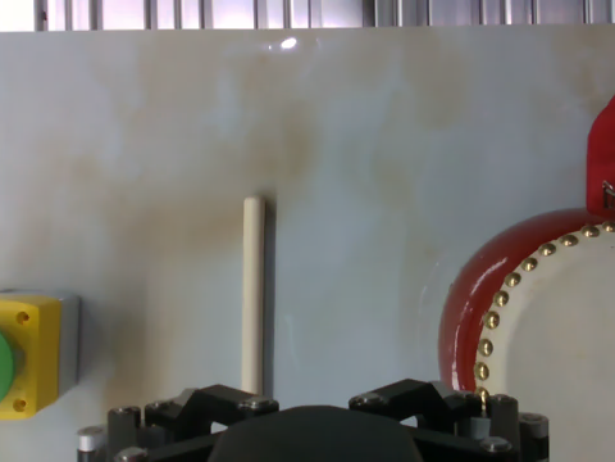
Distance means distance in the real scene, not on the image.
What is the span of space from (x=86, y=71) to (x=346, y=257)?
237 mm

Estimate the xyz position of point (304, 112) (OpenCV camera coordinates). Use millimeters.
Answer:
(-2, -89, 432)

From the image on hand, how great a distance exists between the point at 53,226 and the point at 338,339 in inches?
8.95

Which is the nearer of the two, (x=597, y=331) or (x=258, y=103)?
(x=597, y=331)

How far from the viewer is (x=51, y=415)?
436 mm

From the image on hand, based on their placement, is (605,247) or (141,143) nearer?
(605,247)

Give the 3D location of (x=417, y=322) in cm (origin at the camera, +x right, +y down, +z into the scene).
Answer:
(8.2, 6.8, 43.1)

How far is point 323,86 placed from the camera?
432mm

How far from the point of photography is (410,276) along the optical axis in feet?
1.413

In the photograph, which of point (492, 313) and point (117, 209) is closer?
point (492, 313)

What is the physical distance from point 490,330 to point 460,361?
0.039 metres

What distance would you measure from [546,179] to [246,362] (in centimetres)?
26.2

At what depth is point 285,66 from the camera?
0.433 metres

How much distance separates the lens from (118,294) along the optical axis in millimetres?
435

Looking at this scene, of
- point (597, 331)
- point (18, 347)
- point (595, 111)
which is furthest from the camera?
point (595, 111)

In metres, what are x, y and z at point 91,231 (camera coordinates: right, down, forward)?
(-0.160, 0.000, 0.435)

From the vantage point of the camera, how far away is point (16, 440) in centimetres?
43.6

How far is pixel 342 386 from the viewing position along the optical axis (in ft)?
1.418

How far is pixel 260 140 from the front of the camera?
433mm

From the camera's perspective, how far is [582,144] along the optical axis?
1.409 ft

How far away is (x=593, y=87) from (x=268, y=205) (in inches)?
10.23

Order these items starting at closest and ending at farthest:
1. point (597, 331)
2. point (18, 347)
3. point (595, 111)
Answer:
point (597, 331) < point (18, 347) < point (595, 111)

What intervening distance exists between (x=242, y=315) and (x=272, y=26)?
0.218 m
